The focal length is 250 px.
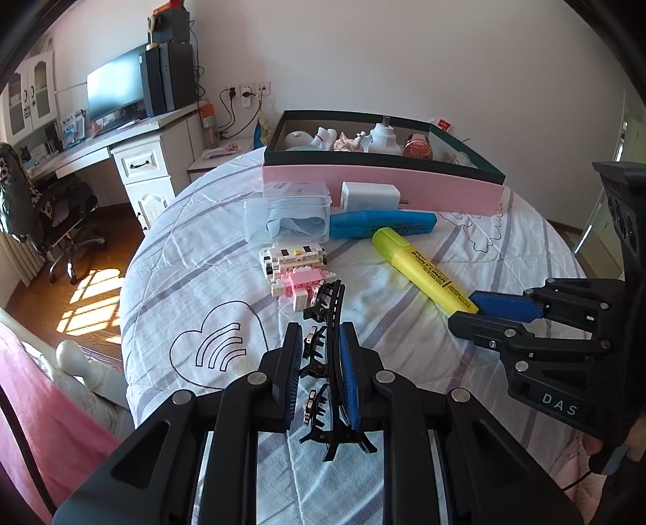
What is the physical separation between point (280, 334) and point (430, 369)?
0.091 metres

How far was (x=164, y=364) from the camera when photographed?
0.121m

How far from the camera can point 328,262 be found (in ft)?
0.615

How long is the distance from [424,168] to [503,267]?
0.126 metres

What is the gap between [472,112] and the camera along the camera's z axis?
111.9 centimetres

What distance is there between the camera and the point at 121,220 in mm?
1441

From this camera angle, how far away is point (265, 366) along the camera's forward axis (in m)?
0.089

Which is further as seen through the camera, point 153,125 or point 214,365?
point 153,125

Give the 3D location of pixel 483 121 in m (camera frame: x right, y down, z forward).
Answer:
(1.073, -0.941, 1.145)

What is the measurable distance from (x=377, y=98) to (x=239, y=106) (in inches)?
30.31

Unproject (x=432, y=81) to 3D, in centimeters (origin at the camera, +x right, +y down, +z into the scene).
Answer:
(65.6, -105.8, 102.3)

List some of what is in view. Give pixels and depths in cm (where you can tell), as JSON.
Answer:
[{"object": "clear case", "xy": [286, 214]}, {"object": "black hair clip", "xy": [329, 343], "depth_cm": 11.1}]

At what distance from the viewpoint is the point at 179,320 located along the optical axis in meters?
0.143

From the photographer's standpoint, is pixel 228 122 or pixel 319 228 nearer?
pixel 319 228

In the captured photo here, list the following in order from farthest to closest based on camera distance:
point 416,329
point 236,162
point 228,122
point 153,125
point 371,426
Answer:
point 228,122 → point 153,125 → point 236,162 → point 416,329 → point 371,426

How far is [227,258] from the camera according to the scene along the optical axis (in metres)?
0.186

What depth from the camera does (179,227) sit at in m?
0.213

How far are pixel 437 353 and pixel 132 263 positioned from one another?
256mm
